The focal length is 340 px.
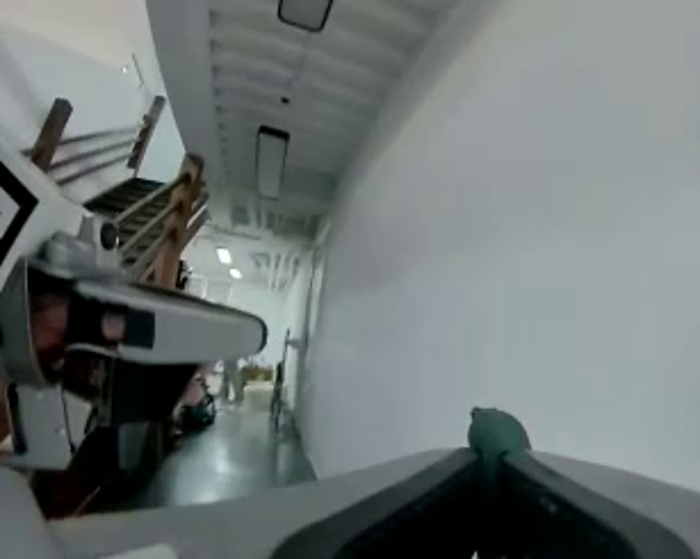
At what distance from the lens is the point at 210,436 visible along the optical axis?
343.3 centimetres

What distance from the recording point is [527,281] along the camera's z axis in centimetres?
54.4

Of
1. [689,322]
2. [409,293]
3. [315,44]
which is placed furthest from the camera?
[315,44]

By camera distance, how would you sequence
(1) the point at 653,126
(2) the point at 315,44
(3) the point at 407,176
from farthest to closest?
(2) the point at 315,44, (3) the point at 407,176, (1) the point at 653,126

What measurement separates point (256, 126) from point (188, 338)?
2.877 m

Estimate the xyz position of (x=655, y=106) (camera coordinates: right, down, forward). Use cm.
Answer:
(39.0, -25.1, 30.9)

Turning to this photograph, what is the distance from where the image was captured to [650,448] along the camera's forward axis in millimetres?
268

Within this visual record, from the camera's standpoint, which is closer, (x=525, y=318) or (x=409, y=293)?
(x=525, y=318)

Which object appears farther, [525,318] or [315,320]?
[315,320]

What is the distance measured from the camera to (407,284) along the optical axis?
44.90 inches

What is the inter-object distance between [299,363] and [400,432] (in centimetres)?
309.7

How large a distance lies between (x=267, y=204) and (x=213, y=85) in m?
1.767

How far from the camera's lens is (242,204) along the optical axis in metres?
4.200

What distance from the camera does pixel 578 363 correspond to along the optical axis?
405 mm

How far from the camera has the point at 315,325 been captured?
3.189 m

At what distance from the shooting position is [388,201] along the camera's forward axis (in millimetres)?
1517

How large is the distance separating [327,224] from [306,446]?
2.056m

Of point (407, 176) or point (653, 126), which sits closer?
point (653, 126)

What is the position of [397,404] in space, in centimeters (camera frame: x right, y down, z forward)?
(13.7, 40.5, 108.5)

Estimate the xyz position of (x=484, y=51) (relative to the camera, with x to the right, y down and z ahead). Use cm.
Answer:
(34.5, -68.8, 85.8)

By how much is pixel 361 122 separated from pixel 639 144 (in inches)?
90.05

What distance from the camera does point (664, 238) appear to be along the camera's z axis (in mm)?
290

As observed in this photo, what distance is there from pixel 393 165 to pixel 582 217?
122.1 centimetres
